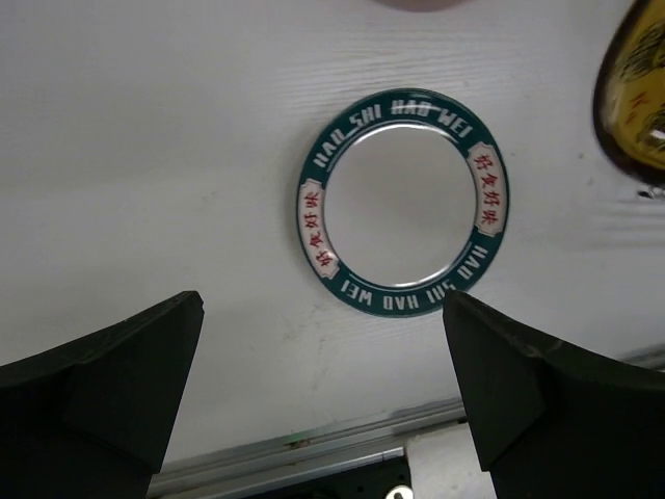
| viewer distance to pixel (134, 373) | 0.102 metres. |
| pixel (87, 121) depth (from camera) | 0.273 metres. |
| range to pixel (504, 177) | 0.331 metres. |
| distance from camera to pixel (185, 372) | 0.136 metres. |
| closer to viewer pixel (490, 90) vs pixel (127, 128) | Pixel (127, 128). |
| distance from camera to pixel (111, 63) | 0.270 metres. |
